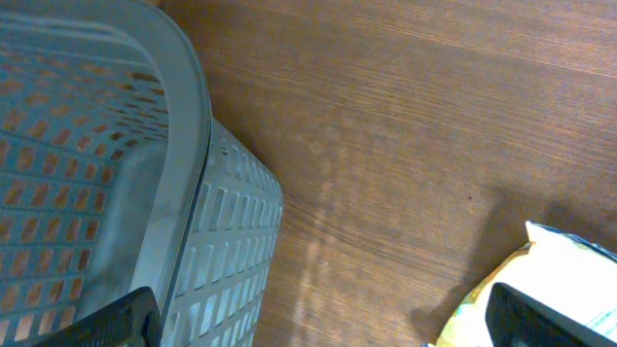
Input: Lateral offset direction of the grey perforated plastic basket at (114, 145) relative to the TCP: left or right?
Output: Hmm, left.
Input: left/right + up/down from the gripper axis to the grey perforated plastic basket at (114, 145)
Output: Shift 10.4 inches to the left and 2.6 inches down.
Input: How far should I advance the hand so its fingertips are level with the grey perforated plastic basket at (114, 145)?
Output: Roughly 12.8 inches ahead of the tips.
